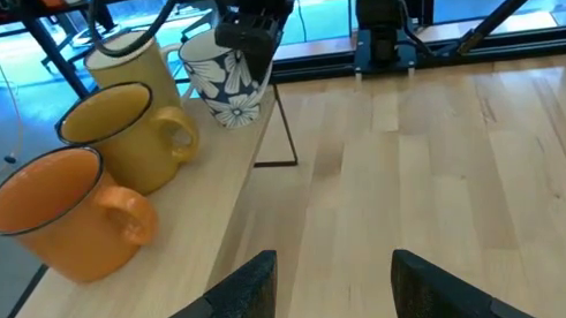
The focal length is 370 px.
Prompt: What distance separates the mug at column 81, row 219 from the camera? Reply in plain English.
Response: Seen from the camera, the mug at column 81, row 219 lies at a depth of 0.323 m.

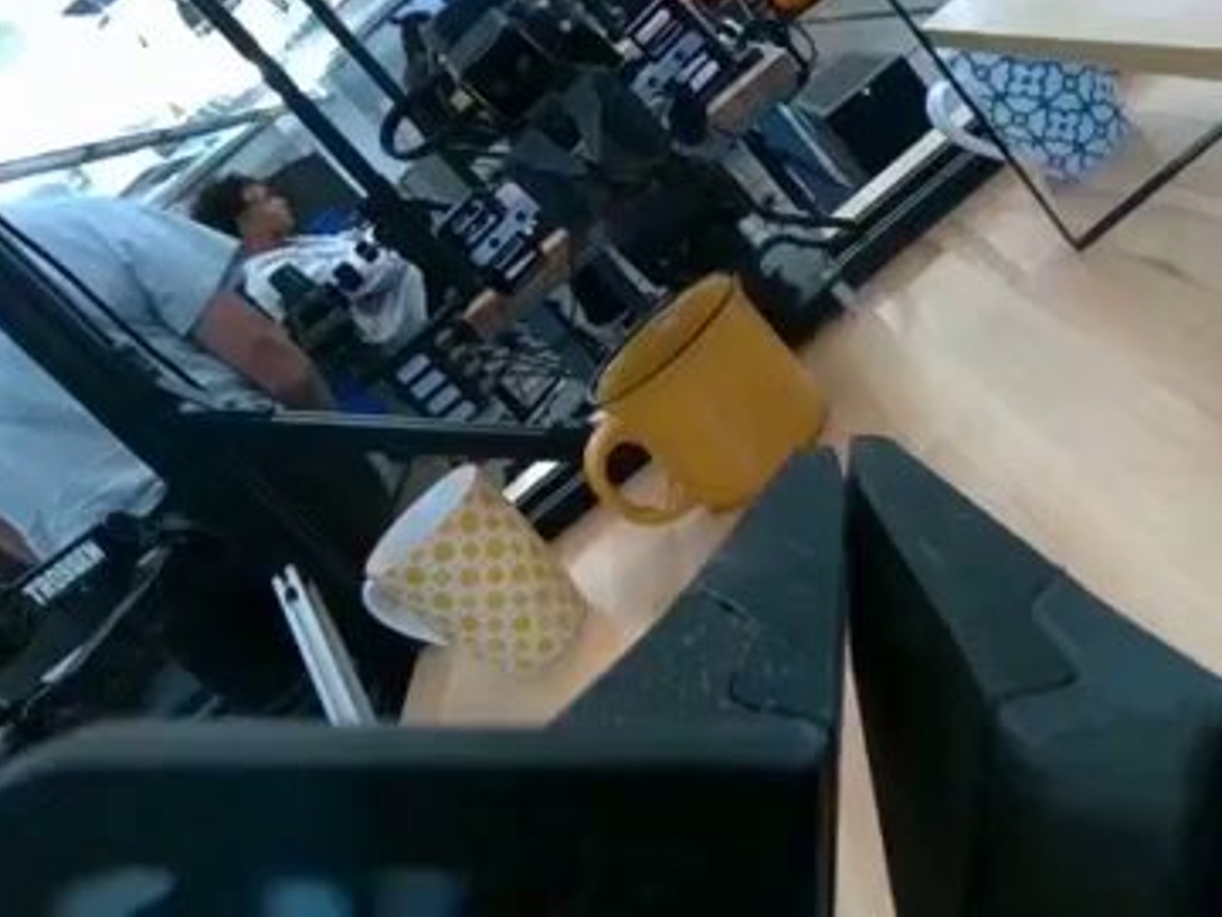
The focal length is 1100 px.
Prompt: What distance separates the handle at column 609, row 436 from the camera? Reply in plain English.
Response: Seen from the camera, the handle at column 609, row 436 lies at a depth of 0.618 m.

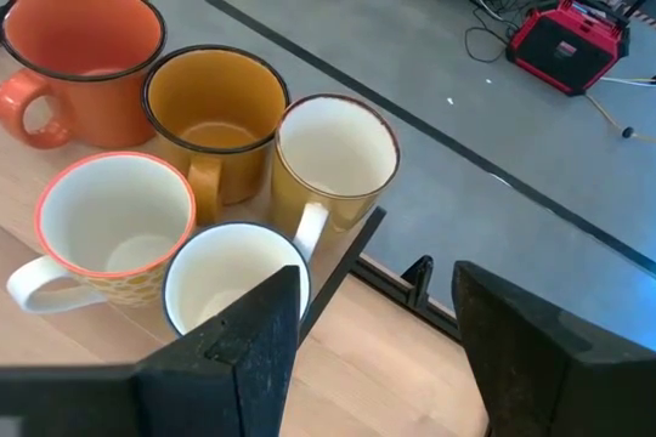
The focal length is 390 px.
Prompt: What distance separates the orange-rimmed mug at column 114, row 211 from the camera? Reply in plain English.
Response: Seen from the camera, the orange-rimmed mug at column 114, row 211 lies at a depth of 0.284 m.

